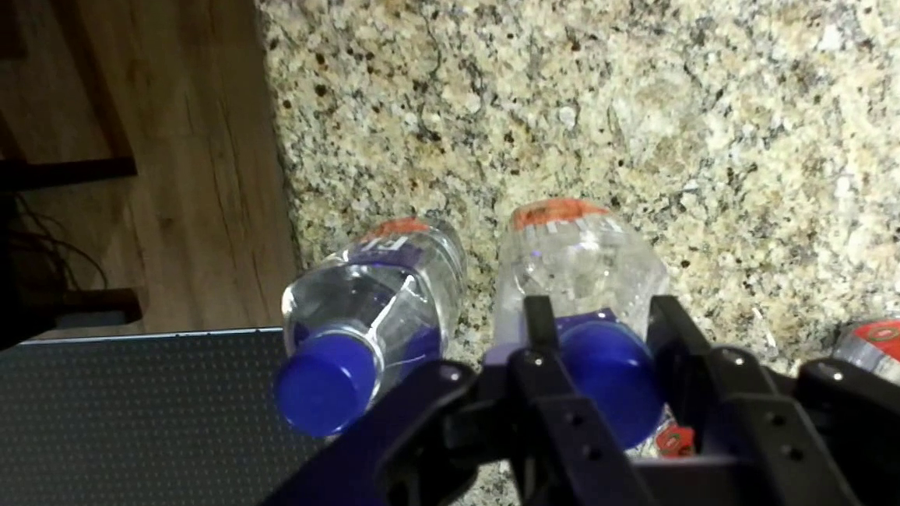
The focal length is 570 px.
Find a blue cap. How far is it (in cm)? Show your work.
Location: (327, 378)
Endpoints: (289, 421), (365, 345)
Size in pixels = √((365 − 289)² + (421 − 345)²) = 107 px
Actual size ≈ 3.4 cm
Distance from the camera = focal length × actual size / size in pixels = 570 × 3.4 / 107 = 18.1 cm
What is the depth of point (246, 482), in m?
1.404
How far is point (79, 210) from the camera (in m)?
1.243
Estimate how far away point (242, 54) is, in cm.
113.8
